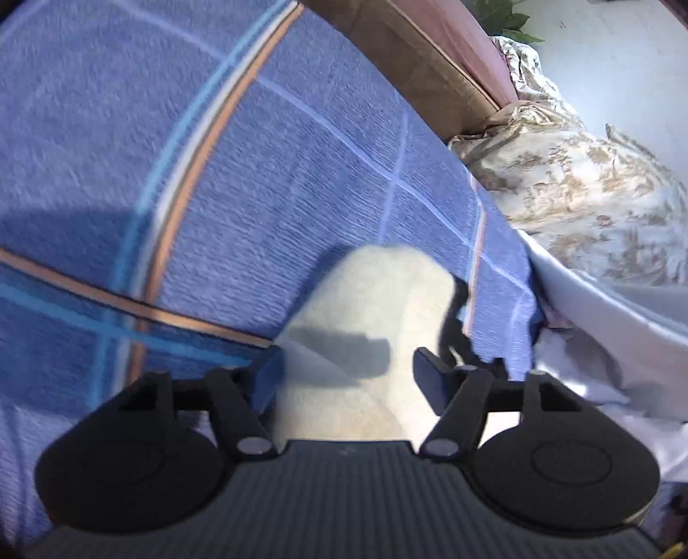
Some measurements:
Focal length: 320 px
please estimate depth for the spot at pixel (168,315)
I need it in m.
0.125
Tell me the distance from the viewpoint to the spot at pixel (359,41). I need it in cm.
55.1
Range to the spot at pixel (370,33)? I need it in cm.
52.7
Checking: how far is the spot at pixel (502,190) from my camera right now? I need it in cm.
76.8
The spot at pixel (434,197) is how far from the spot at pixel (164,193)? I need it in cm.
23.7
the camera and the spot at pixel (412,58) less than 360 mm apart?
no
